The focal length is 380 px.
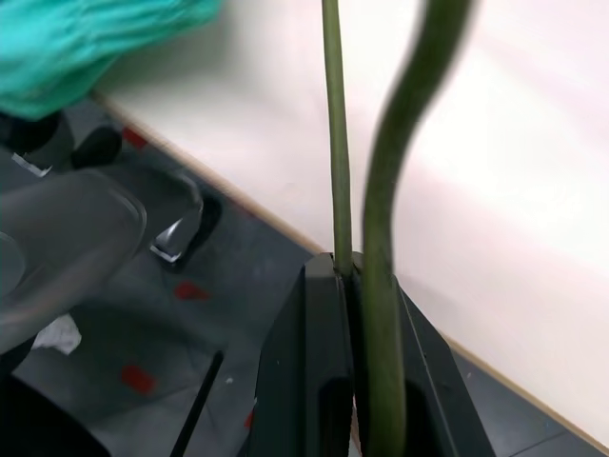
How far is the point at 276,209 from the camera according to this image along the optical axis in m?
0.145

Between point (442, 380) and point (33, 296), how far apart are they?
256 mm

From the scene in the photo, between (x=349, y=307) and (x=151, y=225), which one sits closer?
(x=349, y=307)

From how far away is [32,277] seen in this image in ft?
0.762

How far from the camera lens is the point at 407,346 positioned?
0.066 meters

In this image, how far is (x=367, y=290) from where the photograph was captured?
70 mm

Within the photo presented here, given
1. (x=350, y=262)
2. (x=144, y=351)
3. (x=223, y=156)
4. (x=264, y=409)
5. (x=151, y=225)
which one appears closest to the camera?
(x=264, y=409)

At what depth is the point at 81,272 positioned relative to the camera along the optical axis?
0.269m

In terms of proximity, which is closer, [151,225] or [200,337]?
[151,225]

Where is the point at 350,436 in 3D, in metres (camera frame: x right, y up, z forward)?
(0.008, -0.033, 0.060)

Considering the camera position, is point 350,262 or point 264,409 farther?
point 350,262

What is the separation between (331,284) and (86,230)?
0.880 ft

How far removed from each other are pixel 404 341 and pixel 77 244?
27.2cm

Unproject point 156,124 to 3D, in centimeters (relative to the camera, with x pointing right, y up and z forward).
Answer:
(-5.4, 4.0, 14.1)

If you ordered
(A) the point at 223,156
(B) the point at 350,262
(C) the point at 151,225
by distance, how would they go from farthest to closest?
(C) the point at 151,225 → (A) the point at 223,156 → (B) the point at 350,262

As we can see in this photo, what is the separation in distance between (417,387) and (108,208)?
0.315 meters

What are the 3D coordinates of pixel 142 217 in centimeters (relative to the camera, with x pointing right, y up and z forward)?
(-14.5, 1.1, 34.5)

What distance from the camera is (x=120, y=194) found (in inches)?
13.26

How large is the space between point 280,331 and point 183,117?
0.342ft

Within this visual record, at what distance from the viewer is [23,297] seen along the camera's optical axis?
0.226 metres

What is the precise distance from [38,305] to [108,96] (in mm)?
170

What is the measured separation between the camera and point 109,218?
1.017 feet

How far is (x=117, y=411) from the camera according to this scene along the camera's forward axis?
2.929ft
